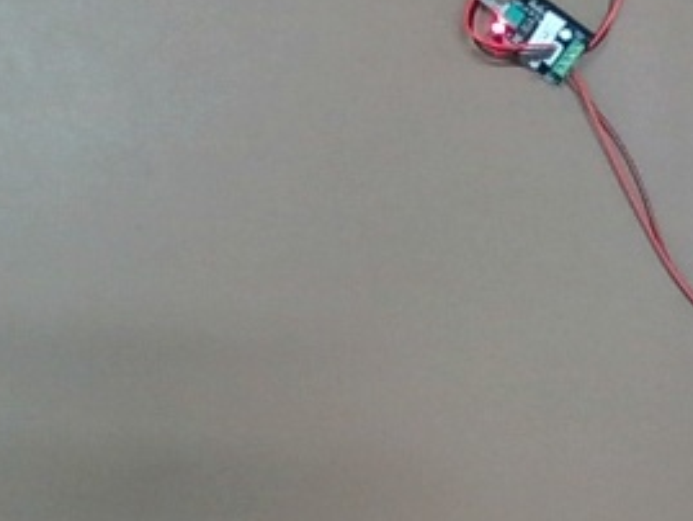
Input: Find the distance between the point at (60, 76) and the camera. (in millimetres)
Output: 601
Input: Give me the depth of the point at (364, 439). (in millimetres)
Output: 584
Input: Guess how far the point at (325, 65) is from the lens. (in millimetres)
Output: 574
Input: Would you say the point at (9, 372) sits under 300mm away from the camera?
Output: No
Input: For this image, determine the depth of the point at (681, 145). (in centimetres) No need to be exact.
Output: 54
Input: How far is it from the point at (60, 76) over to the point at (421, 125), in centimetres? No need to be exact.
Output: 21
